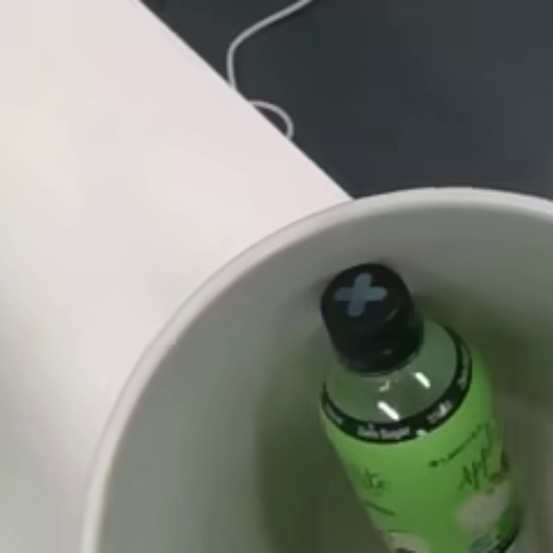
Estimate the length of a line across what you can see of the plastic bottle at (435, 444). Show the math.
Actual size: about 5.9 cm
Endpoints: (351, 487), (496, 414)
Size in the image = sqrt((496 - 351)^2 + (487 - 414)^2) = 162 px
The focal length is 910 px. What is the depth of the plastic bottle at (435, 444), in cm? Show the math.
Depth = focal length * actual size / size in the image = 910 * 5.9 / 162 = 33.1 cm
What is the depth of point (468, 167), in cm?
128.4
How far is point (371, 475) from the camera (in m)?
0.317
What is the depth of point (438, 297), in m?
0.343
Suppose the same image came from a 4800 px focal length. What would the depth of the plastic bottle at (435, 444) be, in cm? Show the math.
Depth = focal length * actual size / size in the image = 4800 * 5.9 / 162 = 174.8 cm
